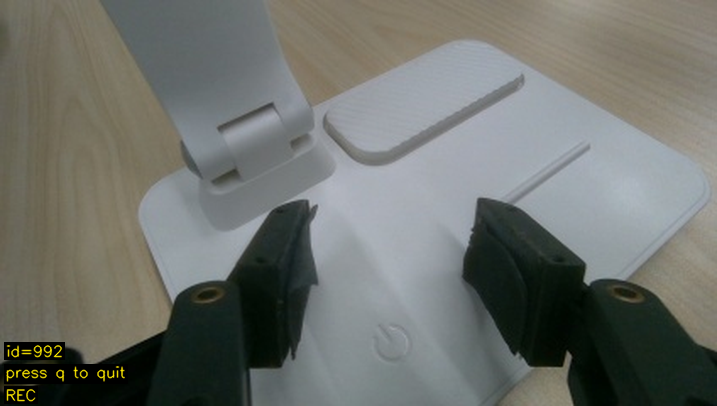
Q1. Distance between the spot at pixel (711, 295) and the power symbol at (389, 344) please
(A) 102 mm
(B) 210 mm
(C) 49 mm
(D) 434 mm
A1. (A) 102 mm

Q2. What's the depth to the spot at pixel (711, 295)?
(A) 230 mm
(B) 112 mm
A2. (B) 112 mm

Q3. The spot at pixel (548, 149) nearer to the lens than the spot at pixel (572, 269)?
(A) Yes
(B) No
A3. (B) No

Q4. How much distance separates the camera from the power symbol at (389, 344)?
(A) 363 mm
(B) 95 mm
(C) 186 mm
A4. (B) 95 mm

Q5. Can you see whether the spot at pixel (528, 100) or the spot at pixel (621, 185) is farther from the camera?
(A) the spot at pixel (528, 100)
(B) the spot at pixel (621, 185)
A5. (A) the spot at pixel (528, 100)

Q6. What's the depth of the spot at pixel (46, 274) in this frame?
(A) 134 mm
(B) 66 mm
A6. (A) 134 mm

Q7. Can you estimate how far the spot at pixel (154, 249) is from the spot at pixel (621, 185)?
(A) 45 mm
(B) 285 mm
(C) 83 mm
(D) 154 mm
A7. (D) 154 mm

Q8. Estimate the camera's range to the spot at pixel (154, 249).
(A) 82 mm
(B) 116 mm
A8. (B) 116 mm

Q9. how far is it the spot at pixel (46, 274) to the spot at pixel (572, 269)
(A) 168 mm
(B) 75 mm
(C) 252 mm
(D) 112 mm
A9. (A) 168 mm

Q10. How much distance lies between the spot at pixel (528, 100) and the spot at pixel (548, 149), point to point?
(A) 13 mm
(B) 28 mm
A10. (B) 28 mm

